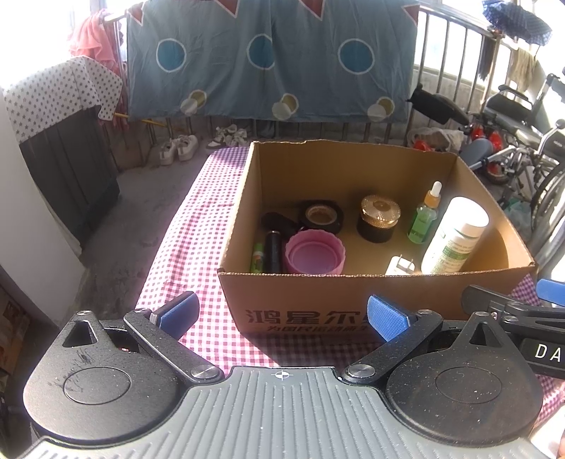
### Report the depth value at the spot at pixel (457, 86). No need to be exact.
Roughly 117 centimeters.

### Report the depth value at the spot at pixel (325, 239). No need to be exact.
Roughly 31 centimeters.

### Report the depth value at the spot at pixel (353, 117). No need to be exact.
Roughly 138 centimeters.

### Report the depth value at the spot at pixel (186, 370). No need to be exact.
Roughly 6 centimeters.

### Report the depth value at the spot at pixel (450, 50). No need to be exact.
Roughly 103 centimeters.

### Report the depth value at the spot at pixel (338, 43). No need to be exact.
Roughly 109 centimeters.

